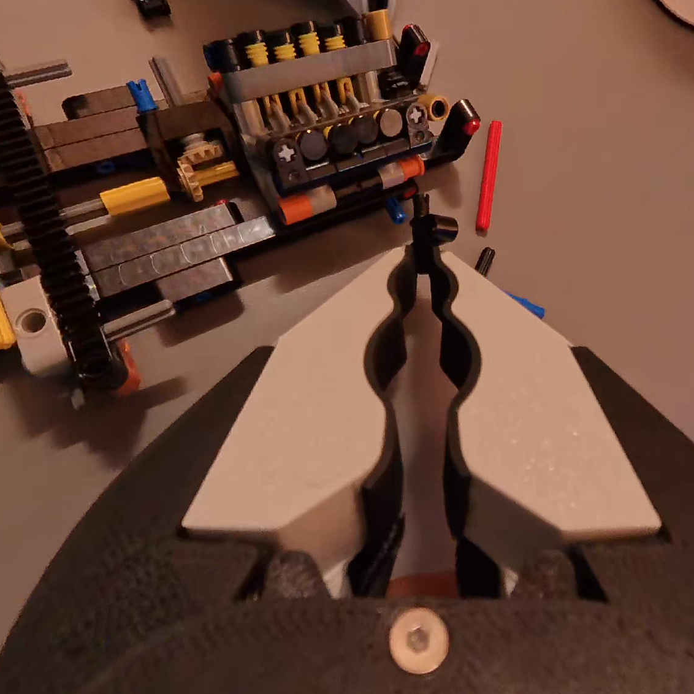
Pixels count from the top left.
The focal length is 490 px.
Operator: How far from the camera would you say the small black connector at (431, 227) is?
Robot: 0.133 metres.
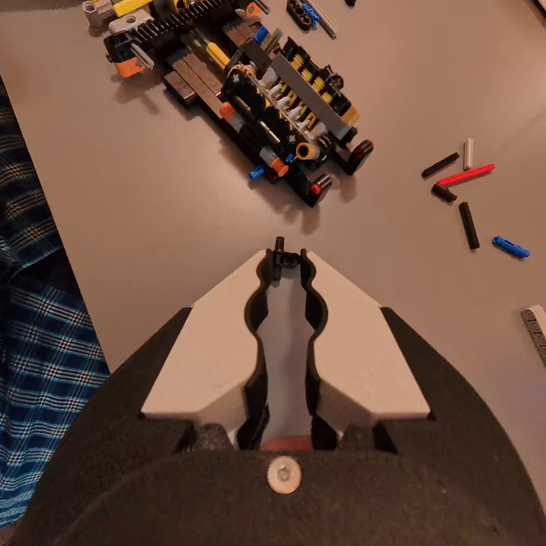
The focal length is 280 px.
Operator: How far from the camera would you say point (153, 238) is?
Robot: 0.151 metres.
